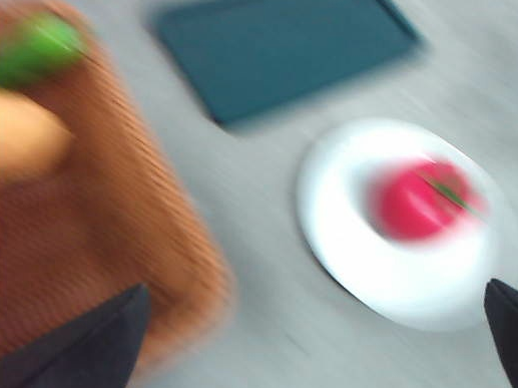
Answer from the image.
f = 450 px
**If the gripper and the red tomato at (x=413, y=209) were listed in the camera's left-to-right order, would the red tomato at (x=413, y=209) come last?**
Yes

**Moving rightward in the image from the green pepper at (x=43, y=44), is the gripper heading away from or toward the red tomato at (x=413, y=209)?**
Toward

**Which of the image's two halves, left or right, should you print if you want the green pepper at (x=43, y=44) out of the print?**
Right

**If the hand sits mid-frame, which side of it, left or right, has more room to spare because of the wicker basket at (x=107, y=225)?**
Right

